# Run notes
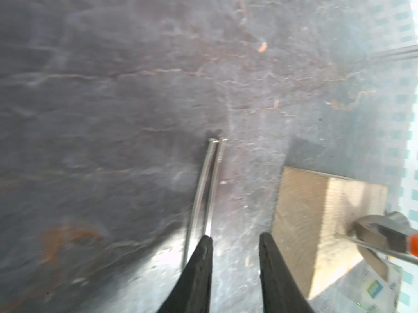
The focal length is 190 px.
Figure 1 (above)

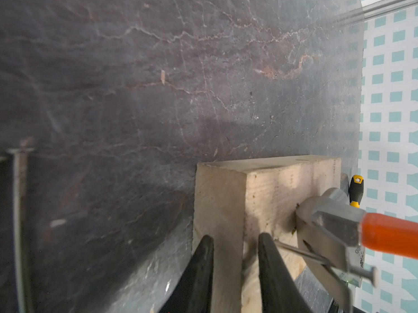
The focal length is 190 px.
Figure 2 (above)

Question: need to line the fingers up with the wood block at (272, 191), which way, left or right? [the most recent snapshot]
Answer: It's right for the wood block at (272, 191).

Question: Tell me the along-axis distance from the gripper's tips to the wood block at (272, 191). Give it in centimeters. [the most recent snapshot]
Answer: That'd be 2 centimeters.

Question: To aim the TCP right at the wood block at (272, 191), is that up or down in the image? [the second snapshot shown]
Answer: Move the hand up.

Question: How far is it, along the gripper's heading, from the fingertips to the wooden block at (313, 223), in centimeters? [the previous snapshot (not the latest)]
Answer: Looks like 3 centimeters.

